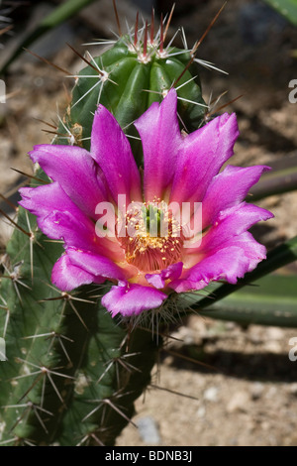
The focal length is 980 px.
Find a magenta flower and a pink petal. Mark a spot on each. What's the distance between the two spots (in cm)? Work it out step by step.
Magenta flower: pixel (154, 208), depth ≈ 29.6 cm
Pink petal: pixel (159, 145), depth ≈ 28.7 cm
Gap across the image ≈ 1.8 cm
Depth gap = 29.6 - 28.7 = 0.9 cm
Distance = √(gap across the image² + depth gap²) = √(1.8² + 0.9²) = 2.0 cm
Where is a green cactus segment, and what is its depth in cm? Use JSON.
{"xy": [132, 89], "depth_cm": 29.2}
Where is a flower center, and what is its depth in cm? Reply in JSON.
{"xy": [151, 237], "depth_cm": 30.1}
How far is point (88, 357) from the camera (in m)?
0.33
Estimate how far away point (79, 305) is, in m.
0.31
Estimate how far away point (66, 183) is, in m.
0.28
